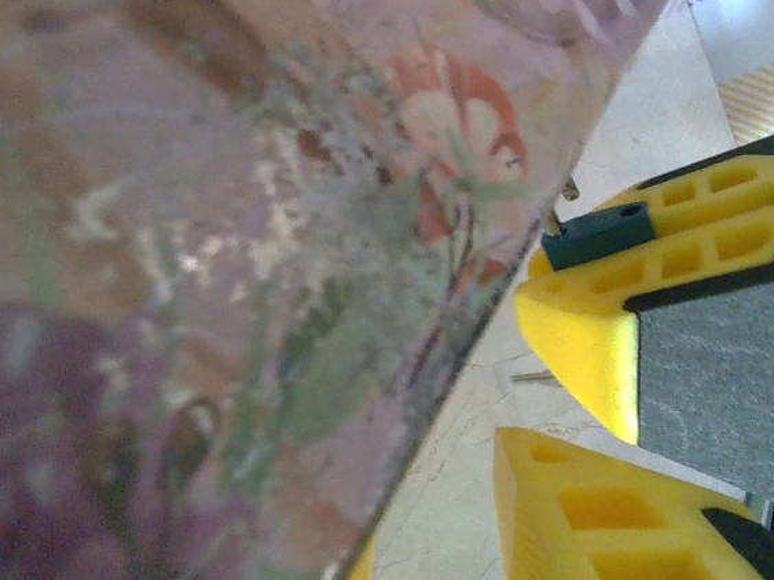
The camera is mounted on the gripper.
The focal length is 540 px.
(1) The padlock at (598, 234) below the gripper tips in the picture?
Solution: no
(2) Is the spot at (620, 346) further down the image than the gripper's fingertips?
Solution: no
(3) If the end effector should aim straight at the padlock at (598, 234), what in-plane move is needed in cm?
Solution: right by 3.6 / up by 2.4
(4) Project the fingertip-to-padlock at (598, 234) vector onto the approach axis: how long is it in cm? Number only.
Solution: 3.9
